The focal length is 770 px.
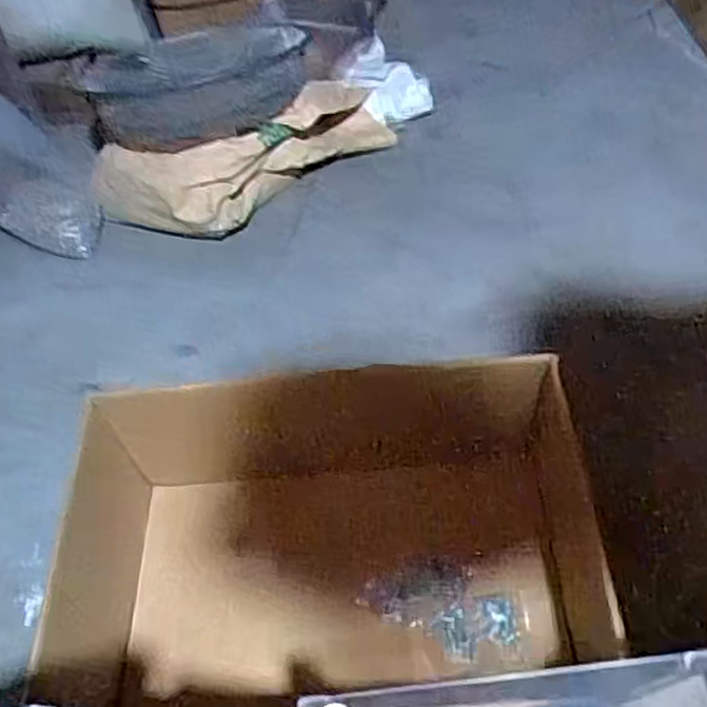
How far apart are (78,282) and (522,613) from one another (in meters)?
0.88

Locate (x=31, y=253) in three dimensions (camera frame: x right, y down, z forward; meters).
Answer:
(-0.543, -0.169, 1.287)

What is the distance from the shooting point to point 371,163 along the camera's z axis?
142.2 cm

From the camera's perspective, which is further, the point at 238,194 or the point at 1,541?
the point at 238,194

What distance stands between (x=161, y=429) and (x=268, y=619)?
254mm

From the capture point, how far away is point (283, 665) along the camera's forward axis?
0.87m

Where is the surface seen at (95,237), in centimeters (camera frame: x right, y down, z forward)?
(-43.6, -19.6, 129.3)

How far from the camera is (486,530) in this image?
0.92 m

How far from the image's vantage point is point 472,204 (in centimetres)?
136.6

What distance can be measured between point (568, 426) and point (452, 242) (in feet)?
1.91

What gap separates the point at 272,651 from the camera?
2.882 feet

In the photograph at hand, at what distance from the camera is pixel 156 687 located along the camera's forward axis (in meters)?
0.85

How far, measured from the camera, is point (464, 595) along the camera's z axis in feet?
2.93

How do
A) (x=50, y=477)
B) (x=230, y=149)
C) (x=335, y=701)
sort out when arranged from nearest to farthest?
(x=335, y=701) → (x=50, y=477) → (x=230, y=149)

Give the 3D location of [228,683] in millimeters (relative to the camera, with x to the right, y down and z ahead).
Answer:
(-142, 375, 861)

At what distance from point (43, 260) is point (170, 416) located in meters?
0.56

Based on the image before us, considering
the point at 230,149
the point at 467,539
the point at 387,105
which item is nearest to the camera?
the point at 467,539

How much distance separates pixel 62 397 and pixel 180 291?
0.27m

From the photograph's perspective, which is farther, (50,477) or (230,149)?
(230,149)

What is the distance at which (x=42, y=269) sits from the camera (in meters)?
1.29

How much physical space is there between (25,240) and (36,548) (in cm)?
54.5

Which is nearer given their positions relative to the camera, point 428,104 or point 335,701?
point 335,701

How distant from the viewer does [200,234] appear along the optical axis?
129.3cm
